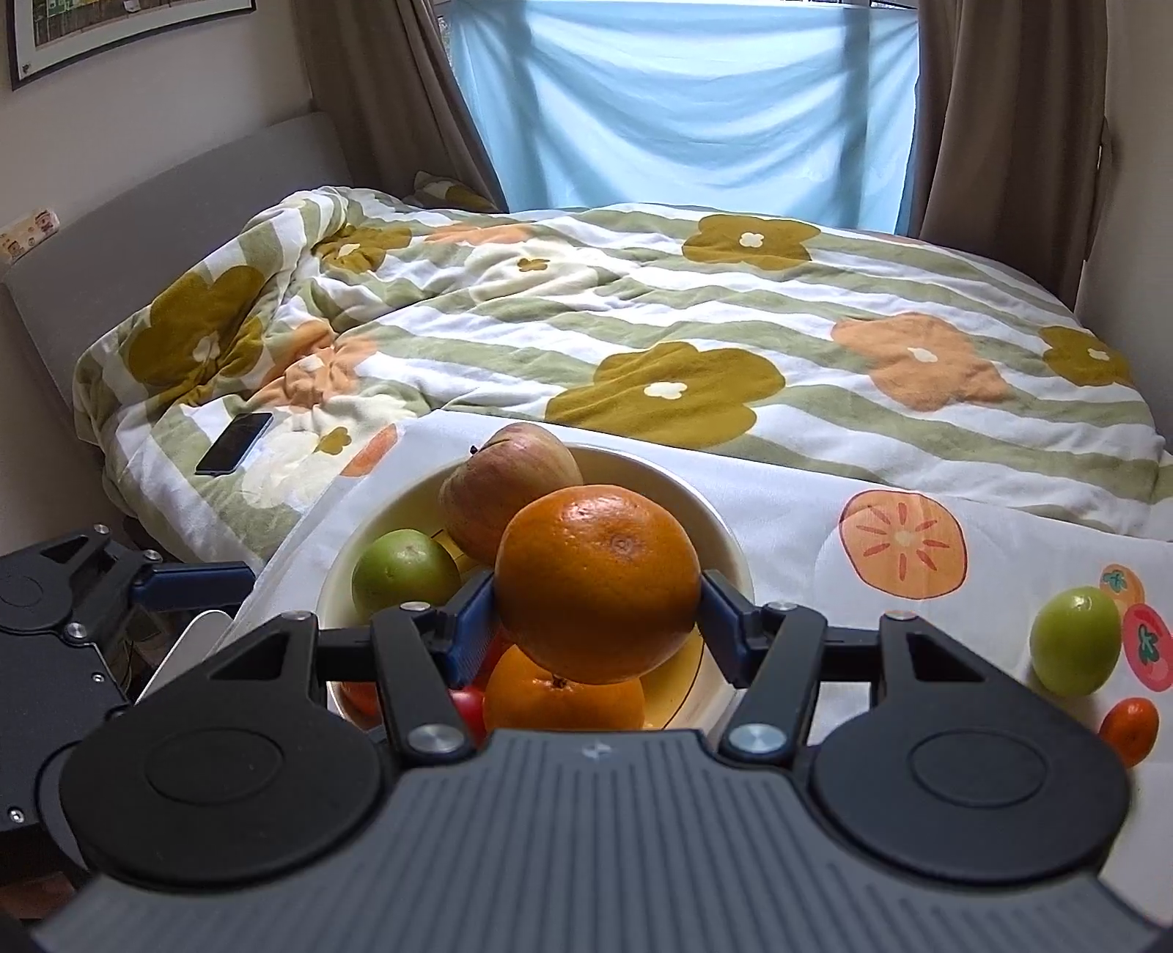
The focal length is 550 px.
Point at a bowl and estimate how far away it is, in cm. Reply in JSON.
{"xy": [686, 693], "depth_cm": 20.9}
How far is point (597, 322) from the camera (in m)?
0.86
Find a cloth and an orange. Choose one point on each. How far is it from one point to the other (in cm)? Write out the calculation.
Cloth: at (771, 107), depth ≈ 117.6 cm
Orange: at (596, 580), depth ≈ 11.6 cm
Difference across the image ≈ 104.0 cm
Depth difference = 117.6 − 11.6 = 106.0 cm
Total distance = √(difference across the image² + depth difference²) = √(104.0² + 106.0²) = 148.5 cm
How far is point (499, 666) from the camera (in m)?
0.19
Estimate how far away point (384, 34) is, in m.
1.15
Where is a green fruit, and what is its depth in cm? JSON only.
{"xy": [401, 567], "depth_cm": 22.2}
